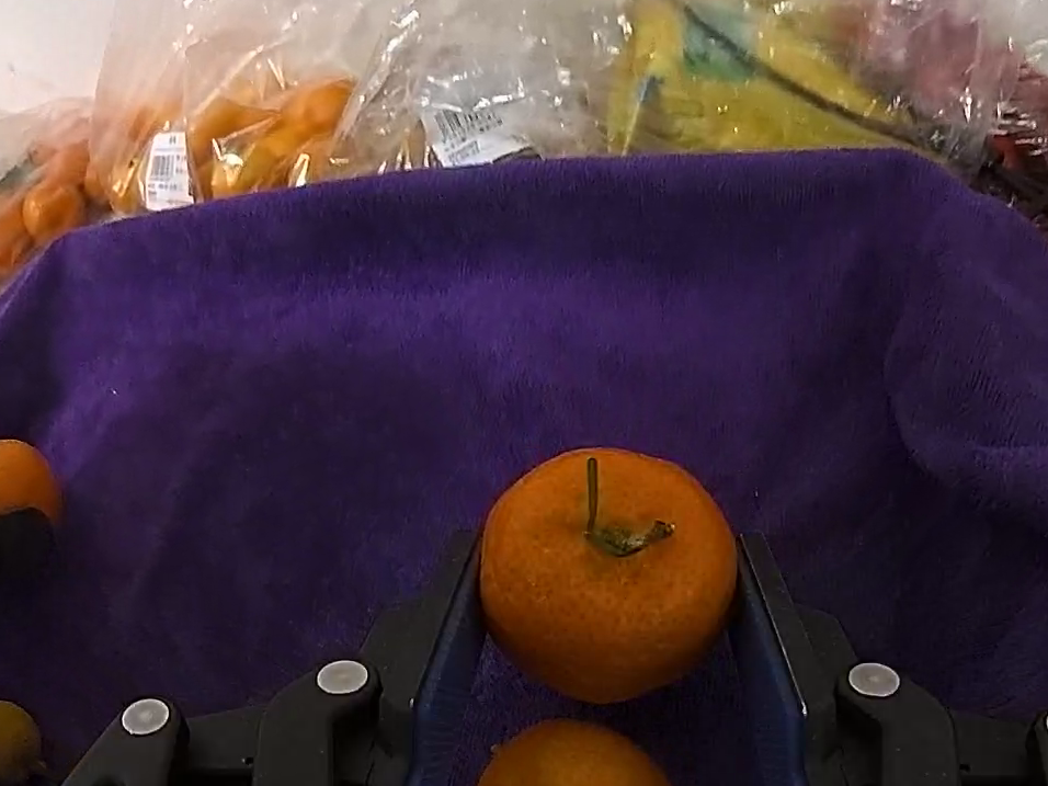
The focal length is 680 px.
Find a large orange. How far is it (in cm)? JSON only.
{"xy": [616, 604], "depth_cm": 9.2}
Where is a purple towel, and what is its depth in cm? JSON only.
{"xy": [269, 397], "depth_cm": 18.2}
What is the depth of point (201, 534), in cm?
15.3
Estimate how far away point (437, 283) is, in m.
0.20
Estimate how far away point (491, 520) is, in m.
0.11
